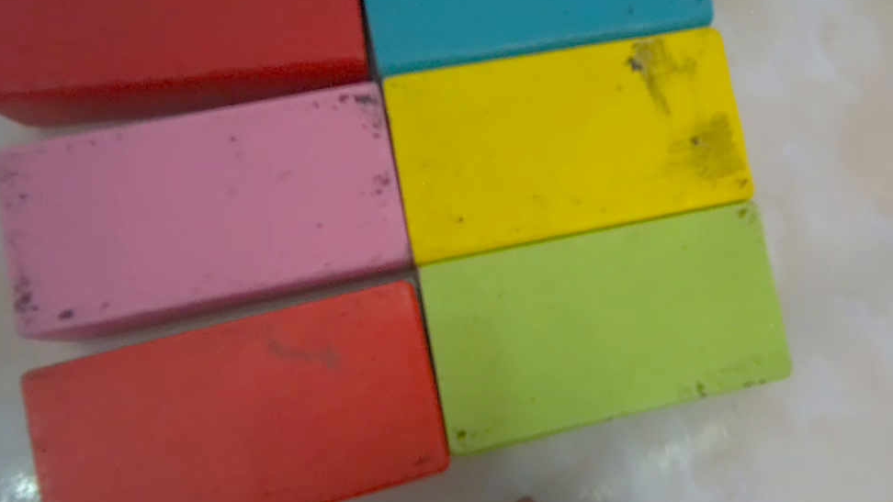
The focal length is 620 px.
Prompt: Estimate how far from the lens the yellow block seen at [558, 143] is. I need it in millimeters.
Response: 103 mm

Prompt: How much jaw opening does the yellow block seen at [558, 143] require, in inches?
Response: 1.2 in

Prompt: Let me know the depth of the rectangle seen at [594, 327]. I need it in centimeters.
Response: 10.2 cm

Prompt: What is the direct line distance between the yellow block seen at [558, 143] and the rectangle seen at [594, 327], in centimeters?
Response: 2.9 cm

